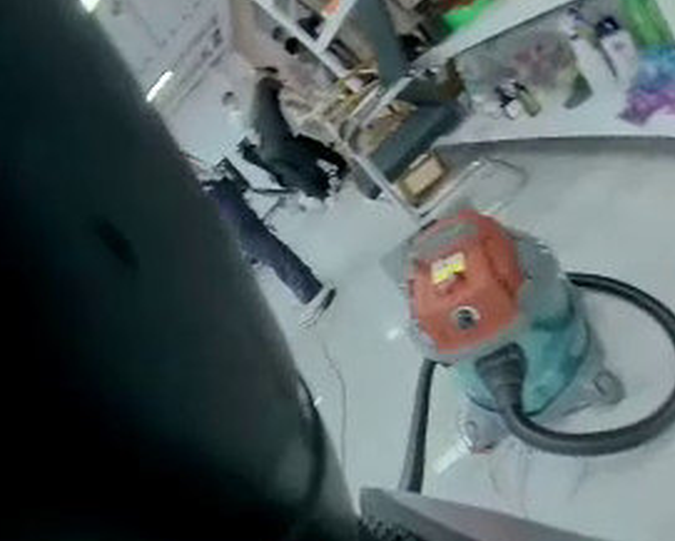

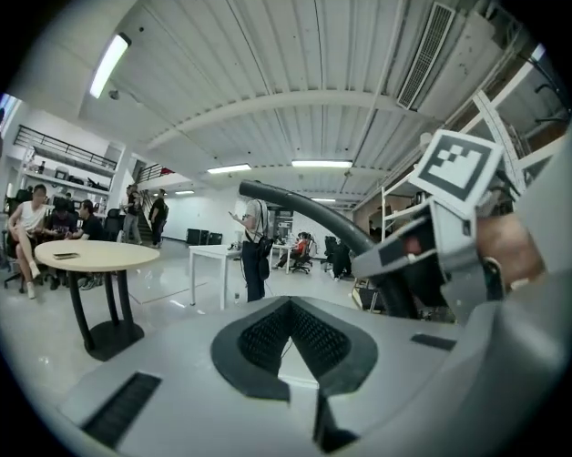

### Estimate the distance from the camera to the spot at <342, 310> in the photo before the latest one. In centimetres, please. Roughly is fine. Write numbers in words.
One hundred ninety-six centimetres.

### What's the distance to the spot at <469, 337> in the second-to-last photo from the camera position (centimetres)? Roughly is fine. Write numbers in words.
Sixty-four centimetres.

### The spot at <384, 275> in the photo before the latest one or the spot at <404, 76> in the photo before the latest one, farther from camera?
The spot at <384, 275> in the photo before the latest one.

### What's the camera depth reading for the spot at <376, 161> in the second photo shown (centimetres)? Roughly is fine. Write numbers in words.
Two hundred seventy-three centimetres.

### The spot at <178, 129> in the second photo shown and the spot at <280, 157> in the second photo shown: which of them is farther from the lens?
The spot at <280, 157> in the second photo shown.

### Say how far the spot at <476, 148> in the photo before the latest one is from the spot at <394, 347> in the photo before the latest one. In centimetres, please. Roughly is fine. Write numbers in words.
One hundred twenty-nine centimetres.

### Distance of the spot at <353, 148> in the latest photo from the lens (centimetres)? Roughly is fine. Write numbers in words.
Two hundred forty-seven centimetres.

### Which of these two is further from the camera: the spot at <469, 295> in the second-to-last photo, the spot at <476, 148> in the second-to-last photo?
The spot at <476, 148> in the second-to-last photo.

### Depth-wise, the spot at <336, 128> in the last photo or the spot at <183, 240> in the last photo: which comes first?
The spot at <336, 128> in the last photo.

